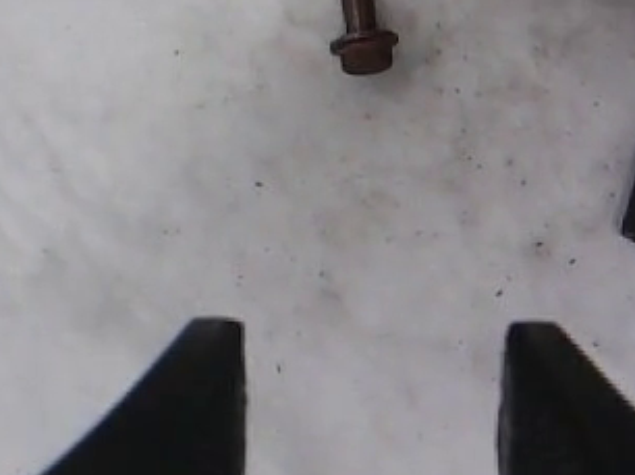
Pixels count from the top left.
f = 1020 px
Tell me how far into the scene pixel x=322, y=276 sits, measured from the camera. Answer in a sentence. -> From the viewpoint of this photo, pixel x=322, y=276 is 30.3 cm away.
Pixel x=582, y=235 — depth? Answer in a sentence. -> In this image, the depth of pixel x=582, y=235 is roughly 30.3 cm.
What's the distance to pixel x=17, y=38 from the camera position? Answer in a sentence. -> Along the camera's viewing axis, pixel x=17, y=38 is 30.5 cm out.
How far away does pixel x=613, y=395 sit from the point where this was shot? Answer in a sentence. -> The estimated depth of pixel x=613, y=395 from the camera is 9.8 cm.
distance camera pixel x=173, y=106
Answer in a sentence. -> The estimated depth of pixel x=173, y=106 from the camera is 30.5 cm.
